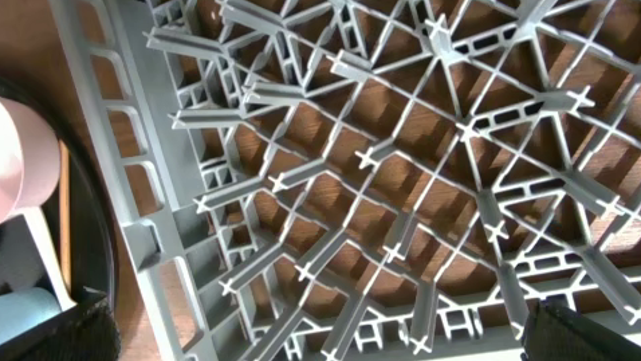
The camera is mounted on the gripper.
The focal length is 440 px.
Question: Can you tell how far point (x=38, y=159) is from the camera?
Answer: Somewhere near 37.1 cm.

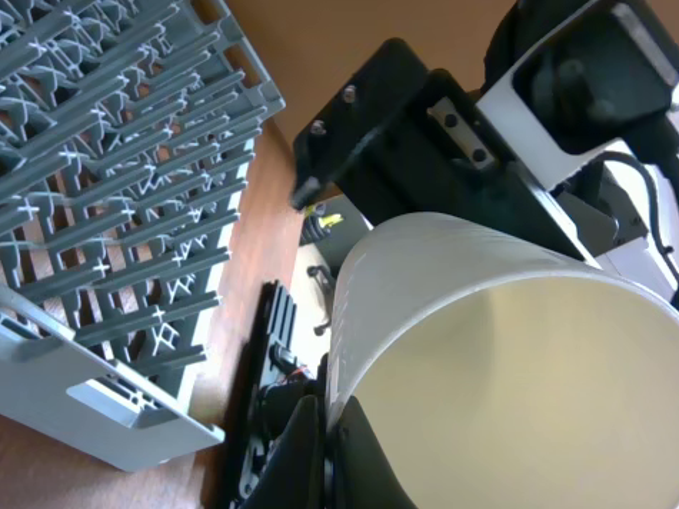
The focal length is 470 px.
Question: Can you tell how far point (x=658, y=389) is from the camera?
Answer: Somewhere near 10.1 cm.

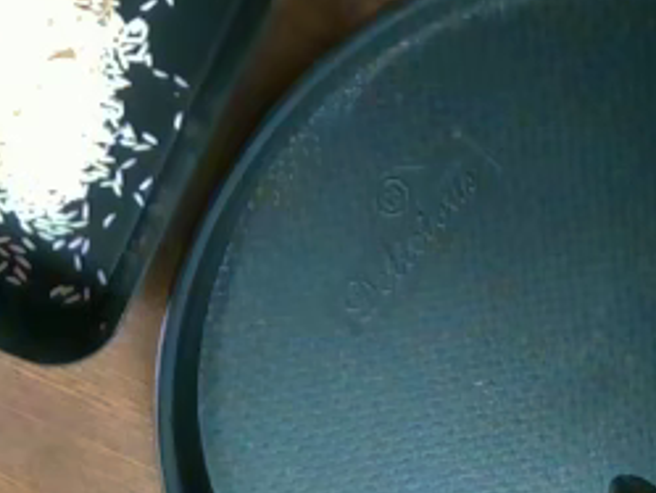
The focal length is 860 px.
Question: Can you tell how far point (x=638, y=241) is from the camera?
Answer: Somewhere near 35.0 cm.

